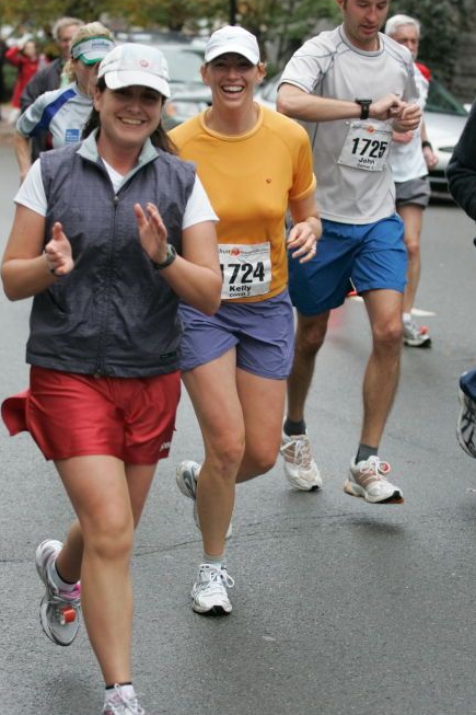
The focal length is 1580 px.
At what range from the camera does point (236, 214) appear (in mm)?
5453

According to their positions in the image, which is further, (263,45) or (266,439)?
(263,45)

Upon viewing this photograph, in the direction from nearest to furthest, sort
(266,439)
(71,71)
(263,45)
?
(266,439), (71,71), (263,45)

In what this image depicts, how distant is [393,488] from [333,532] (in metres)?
0.33

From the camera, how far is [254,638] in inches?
202

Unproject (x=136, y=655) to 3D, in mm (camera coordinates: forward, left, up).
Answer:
(4927, 318, -931)

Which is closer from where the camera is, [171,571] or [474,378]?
[171,571]

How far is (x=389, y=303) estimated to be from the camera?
656 cm

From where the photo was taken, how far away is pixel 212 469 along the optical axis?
5343 mm

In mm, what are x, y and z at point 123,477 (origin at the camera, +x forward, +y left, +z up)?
(4364, 318, -333)

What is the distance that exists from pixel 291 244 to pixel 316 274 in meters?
1.28

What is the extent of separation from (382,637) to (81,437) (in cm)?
139

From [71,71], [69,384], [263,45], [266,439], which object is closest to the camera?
[69,384]

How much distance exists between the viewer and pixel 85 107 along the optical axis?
877 centimetres

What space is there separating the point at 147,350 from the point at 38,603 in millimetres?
1356

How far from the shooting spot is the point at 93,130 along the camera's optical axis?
14.9 ft

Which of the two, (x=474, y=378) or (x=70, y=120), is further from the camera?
(x=70, y=120)

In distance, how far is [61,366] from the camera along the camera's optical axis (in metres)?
4.37

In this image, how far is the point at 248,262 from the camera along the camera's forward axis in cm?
556

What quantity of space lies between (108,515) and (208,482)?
46.0 inches

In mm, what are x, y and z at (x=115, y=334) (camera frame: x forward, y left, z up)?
(4380, 341, 64)

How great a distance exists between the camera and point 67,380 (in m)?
4.39

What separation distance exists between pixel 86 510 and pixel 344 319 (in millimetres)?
7281
